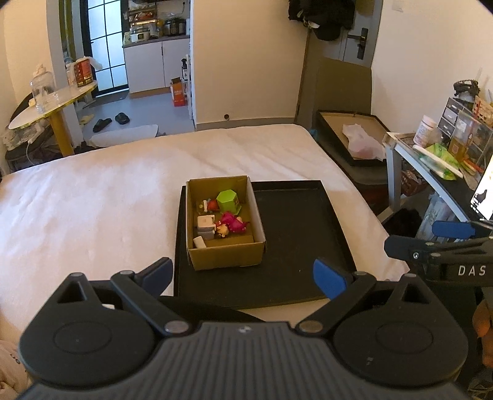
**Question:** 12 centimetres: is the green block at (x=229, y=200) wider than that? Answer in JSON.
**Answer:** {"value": false}

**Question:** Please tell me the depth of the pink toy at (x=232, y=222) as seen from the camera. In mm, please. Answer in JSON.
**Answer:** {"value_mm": 550}

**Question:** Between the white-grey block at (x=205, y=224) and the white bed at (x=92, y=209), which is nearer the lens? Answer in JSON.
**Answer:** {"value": "white-grey block"}

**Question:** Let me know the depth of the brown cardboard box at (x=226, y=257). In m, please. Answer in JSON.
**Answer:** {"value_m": 0.454}

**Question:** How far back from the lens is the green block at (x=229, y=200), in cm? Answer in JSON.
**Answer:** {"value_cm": 55.9}

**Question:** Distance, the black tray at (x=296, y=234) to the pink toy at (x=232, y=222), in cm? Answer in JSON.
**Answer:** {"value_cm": 16.9}

